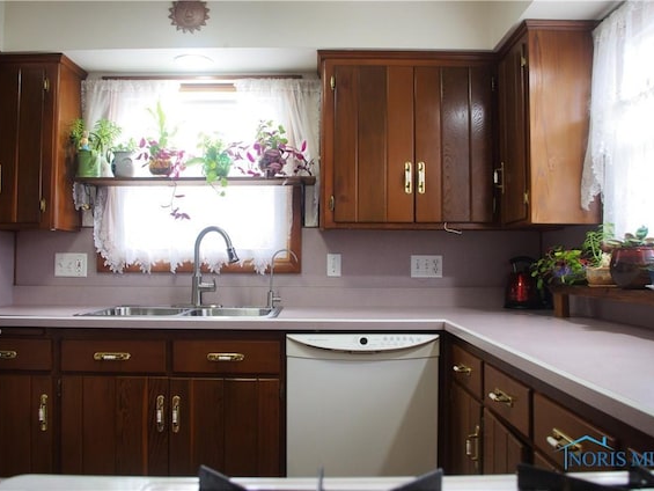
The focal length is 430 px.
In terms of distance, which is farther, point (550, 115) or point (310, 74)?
point (310, 74)

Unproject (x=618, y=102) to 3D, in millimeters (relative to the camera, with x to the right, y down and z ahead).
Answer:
(1185, -581, 1800)

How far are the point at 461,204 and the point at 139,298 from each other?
5.96 ft

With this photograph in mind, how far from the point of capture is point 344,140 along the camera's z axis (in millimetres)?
2200

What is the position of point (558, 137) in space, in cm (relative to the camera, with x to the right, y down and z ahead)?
(103, -48, 196)

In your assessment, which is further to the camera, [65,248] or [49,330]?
[65,248]

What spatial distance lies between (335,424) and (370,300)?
2.62ft

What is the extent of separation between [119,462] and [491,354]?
1.56 metres

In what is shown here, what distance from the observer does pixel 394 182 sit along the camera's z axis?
2213mm

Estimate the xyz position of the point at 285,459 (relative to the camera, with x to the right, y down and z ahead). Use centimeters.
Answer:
(-18, 89, 182)

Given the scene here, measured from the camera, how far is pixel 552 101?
1.96 m

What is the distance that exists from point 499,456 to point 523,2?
5.95 ft

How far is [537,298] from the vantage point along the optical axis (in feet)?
7.46

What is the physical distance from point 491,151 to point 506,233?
19.8 inches

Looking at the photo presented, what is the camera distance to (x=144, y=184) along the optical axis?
2363 millimetres

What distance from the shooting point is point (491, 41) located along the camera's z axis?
221 centimetres

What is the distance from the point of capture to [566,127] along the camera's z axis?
196cm

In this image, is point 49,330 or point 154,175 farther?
point 154,175

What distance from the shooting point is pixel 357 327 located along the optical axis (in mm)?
1829

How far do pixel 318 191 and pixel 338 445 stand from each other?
1304mm

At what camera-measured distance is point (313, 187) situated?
8.08 feet
